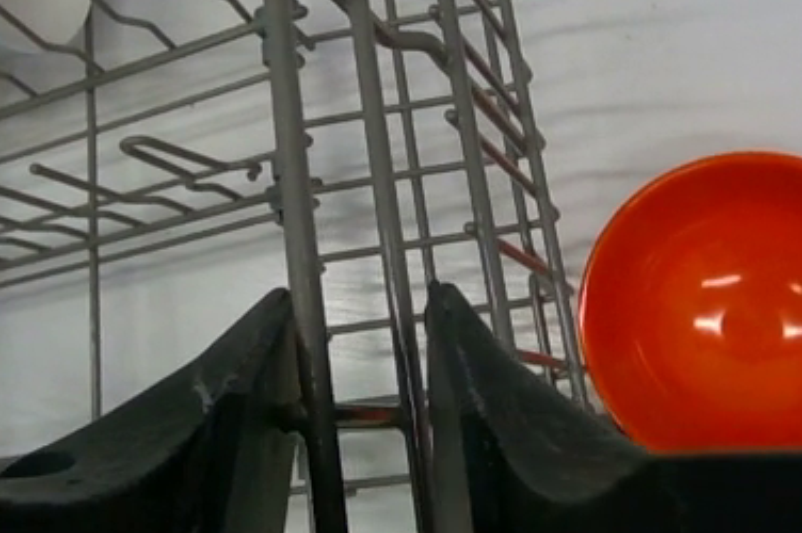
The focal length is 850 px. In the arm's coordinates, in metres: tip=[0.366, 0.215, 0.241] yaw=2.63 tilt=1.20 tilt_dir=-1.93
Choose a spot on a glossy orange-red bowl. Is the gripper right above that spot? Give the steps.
Glossy orange-red bowl: at (762, 301)
Spot straight below the gripper: (581, 385)
Gap right in the image ≈ 0.070 m
Gap up in the image ≈ 0.025 m
Image right, in the arm's axes = (cos(yaw), sin(yaw)) = (cos(2.63), sin(2.63)) = (-0.872, 0.490)
Image up, in the arm's axes = (-sin(yaw), cos(yaw)) = (-0.490, -0.872)
Move = gap right · image right + gap up · image up = 0.070 · (-0.872, 0.490) + 0.025 · (-0.490, -0.872) = (-0.073, 0.013) m
Goal = tip + move = (0.366, 0.215) + (-0.073, 0.013) = (0.293, 0.228) m
Length of the move = √((-0.073)² + 0.013²) = 0.074 m
Lined up (within 0.02 m)? 0.074 ≥ 0.02, so no
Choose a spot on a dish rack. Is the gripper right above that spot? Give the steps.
Dish rack: at (94, 212)
Spot straight below the gripper: (581, 385)
Gap right in the image ≈ -0.231 m
Gap up in the image ≈ 0.092 m
Image right, in the arm's axes = (cos(yaw), sin(yaw)) = (cos(2.63), sin(2.63)) = (-0.872, 0.490)
Image up, in the arm's axes = (-sin(yaw), cos(yaw)) = (-0.490, -0.872)
Move = gap right · image right + gap up · image up = -0.231 · (-0.872, 0.490) + 0.092 · (-0.490, -0.872) = (0.156, -0.193) m
Goal = tip + move = (0.366, 0.215) + (0.156, -0.193) = (0.522, 0.022) m
Length of the move = √(0.156² + (-0.193)²) = 0.248 m
Lined up (within 0.02 m)? 0.248 ≥ 0.02, so no
